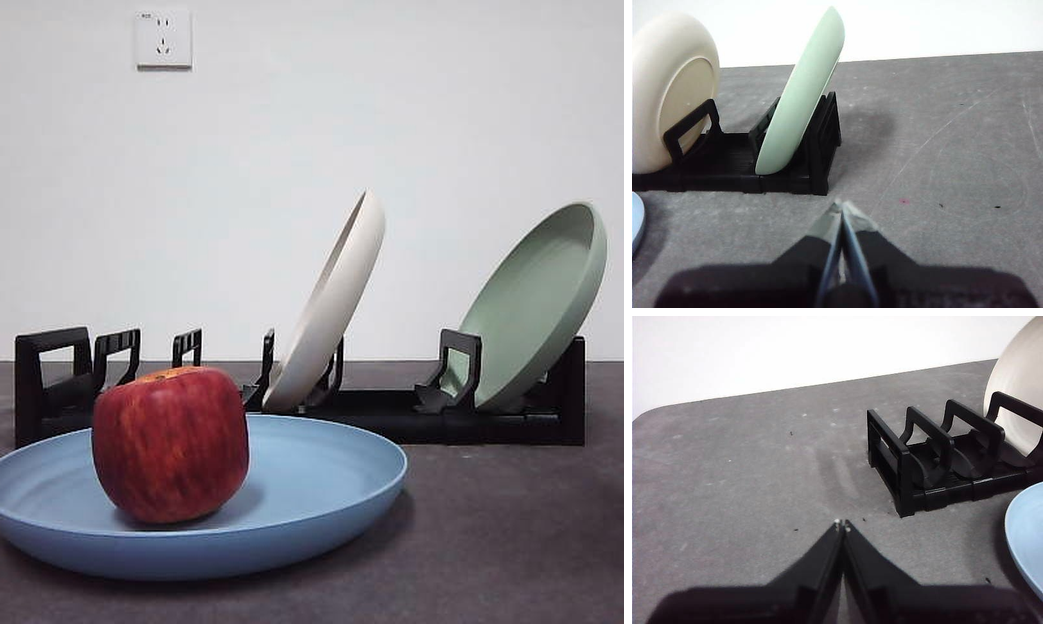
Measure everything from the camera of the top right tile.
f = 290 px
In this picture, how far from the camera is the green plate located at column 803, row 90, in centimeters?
24.2 centimeters
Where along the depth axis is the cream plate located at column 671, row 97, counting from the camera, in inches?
12.1 inches
